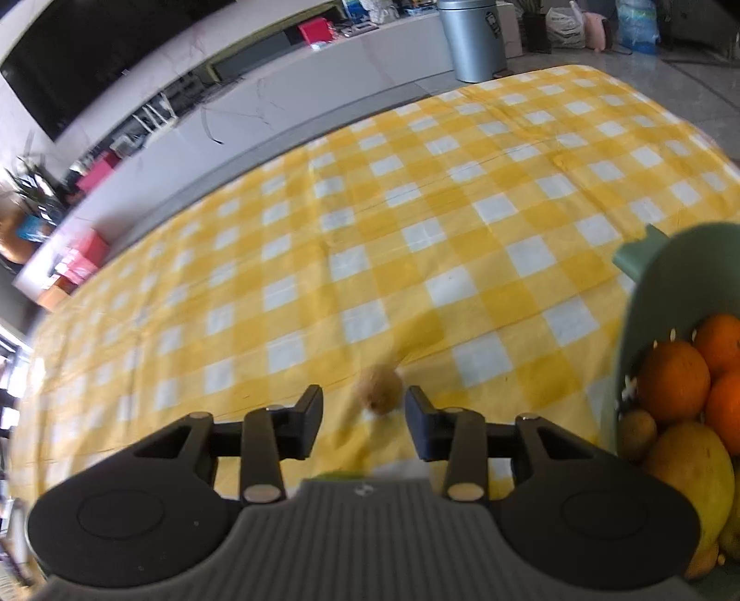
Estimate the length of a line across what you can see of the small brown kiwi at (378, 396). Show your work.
True size: about 2.9 cm
Edges: (378, 363), (378, 415)
Apparent size = 415 - 363 = 52 px
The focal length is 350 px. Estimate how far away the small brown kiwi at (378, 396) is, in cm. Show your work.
Distance from the camera = focal length * true size / apparent size = 350 * 2.9 / 52 = 19.5 cm
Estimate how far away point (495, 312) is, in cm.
20.4
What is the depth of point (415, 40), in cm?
116.0
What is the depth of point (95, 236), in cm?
142.6
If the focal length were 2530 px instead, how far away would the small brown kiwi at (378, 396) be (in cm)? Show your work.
Distance from the camera = focal length * true size / apparent size = 2530 * 2.9 / 52 = 141.1 cm
